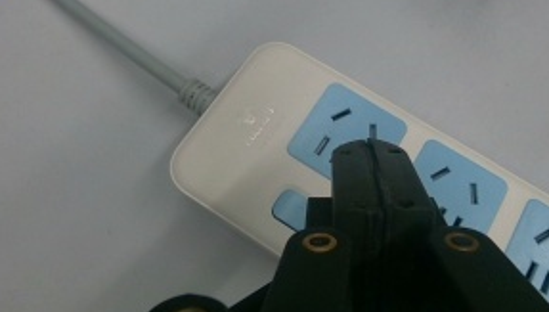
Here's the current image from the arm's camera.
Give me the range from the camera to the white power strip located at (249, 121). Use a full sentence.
From the look of it, the white power strip located at (249, 121) is 15.5 centimeters from the camera.

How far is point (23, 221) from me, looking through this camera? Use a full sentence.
Point (23, 221) appears at a camera distance of 18.0 centimeters.

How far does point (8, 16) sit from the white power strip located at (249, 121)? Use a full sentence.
A string stretched from the white power strip located at (249, 121) to point (8, 16) would measure 13.7 centimeters.

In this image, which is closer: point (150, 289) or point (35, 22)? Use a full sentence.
Between point (35, 22) and point (150, 289), the nearer to the camera turns out to be point (150, 289).

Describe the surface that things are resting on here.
It is a plain, smooth, pale grey surface.

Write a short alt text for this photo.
A black gripper reaches over a white power strip with blue sockets and a grey cord.

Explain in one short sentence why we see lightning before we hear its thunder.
Light travels much faster than sound, so the flash reaches us first.

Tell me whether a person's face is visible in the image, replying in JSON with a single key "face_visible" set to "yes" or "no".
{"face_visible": "no"}

